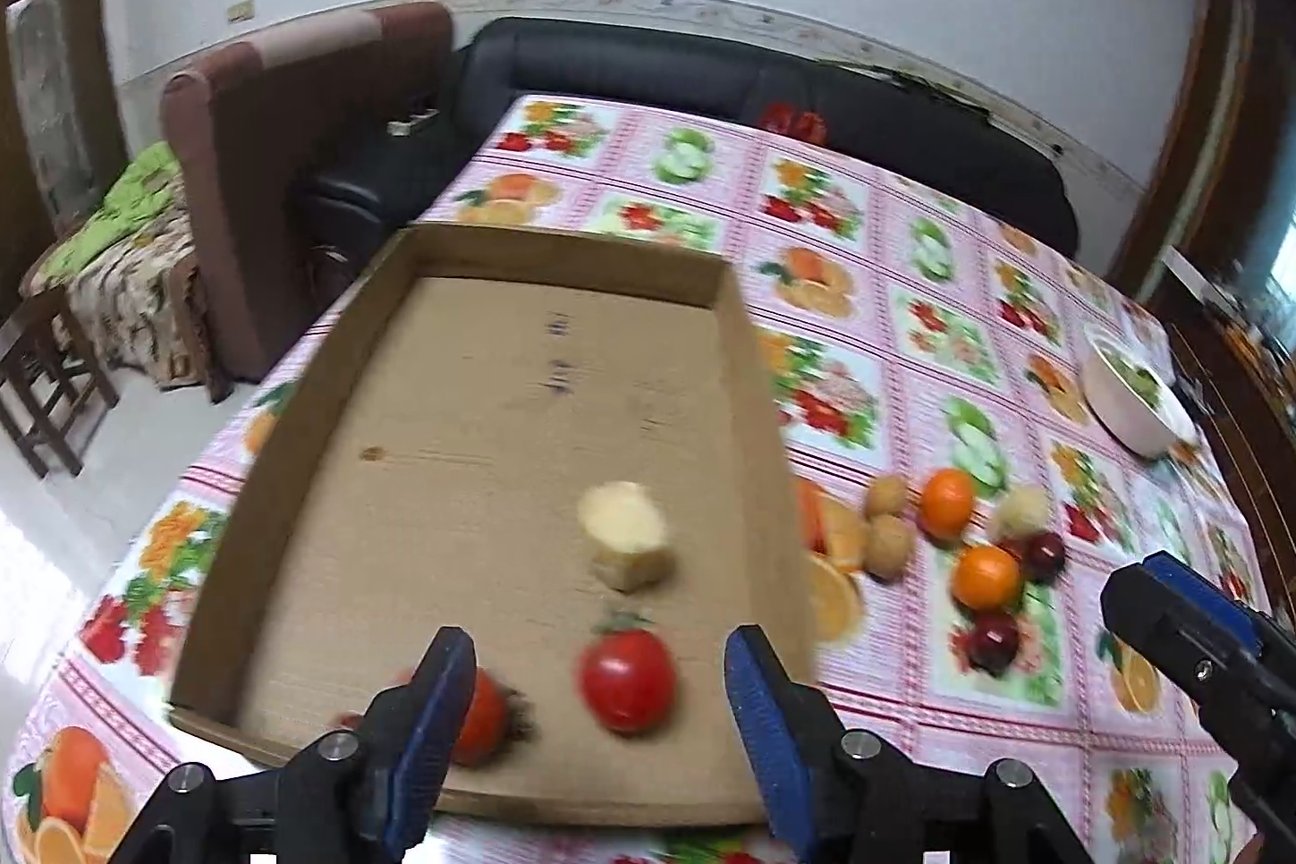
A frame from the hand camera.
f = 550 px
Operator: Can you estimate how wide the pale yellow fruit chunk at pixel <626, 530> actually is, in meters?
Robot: roughly 0.030 meters
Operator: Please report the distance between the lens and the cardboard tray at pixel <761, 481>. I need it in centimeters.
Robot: roughly 23.0 centimeters
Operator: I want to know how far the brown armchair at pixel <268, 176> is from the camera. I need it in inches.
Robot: roughly 37.0 inches
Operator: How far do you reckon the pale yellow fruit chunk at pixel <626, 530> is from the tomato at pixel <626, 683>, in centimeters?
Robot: roughly 5.6 centimeters
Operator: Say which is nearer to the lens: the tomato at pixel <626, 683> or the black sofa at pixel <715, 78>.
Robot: the tomato
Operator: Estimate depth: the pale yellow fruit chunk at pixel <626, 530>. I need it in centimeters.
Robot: roughly 19.6 centimeters
